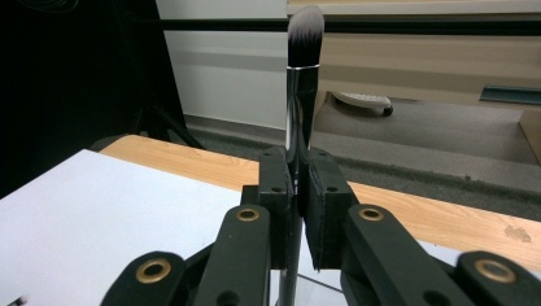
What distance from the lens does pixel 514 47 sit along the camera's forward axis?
1043mm

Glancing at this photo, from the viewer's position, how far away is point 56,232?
0.373 m

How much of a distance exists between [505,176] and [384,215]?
1.587m

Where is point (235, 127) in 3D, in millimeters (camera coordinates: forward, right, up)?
(1739, -215, 156)

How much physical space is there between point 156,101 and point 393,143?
51.65 inches

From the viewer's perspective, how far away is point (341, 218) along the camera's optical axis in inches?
3.04

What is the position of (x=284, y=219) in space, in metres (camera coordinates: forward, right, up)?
(0.080, 0.004, -0.019)

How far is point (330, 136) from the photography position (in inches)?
65.01

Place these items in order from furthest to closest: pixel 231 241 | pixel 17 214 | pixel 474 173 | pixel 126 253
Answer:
pixel 474 173 → pixel 17 214 → pixel 126 253 → pixel 231 241

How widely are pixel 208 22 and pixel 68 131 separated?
804 mm

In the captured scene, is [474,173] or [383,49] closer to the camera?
[383,49]

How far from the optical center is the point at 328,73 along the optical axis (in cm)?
136.1

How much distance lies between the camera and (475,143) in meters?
1.486

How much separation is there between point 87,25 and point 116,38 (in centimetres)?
12.0

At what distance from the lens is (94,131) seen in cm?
136.9

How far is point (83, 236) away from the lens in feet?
1.195

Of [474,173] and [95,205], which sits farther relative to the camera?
[474,173]

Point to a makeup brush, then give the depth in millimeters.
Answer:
[302,75], 81 millimeters
